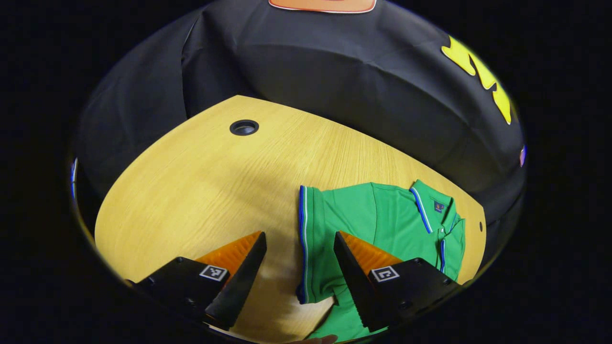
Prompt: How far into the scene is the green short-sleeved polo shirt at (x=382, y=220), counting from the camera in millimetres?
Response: 185

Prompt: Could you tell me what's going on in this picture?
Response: A two-fingered gripper with orange and black fingers hovers over a light wooden table where a green polo shirt with blue and white trim is laid out, with black fabric behind it.

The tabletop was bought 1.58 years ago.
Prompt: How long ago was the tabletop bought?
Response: 1.58 years ago

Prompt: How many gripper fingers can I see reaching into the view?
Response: There are two gripper fingers.

